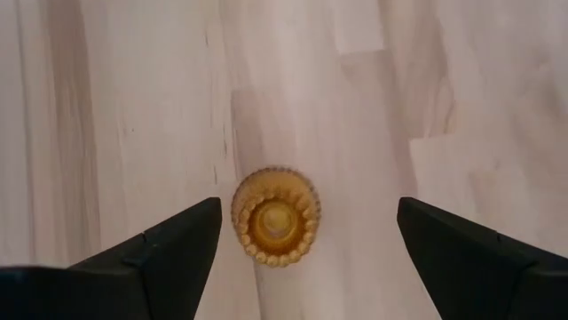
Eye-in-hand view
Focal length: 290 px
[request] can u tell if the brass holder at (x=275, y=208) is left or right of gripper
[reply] Left
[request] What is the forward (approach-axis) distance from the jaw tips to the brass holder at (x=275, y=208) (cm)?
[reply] About 2.7cm
